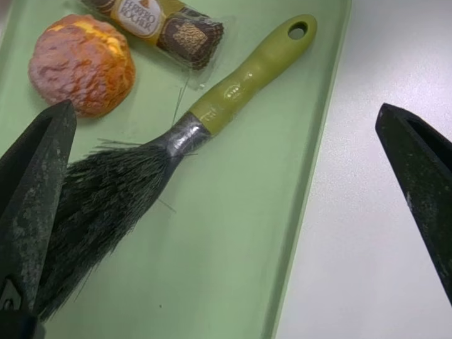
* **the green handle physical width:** 2.4 cm
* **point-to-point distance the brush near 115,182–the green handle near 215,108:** 9.4 cm
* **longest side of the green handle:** 11.4 cm
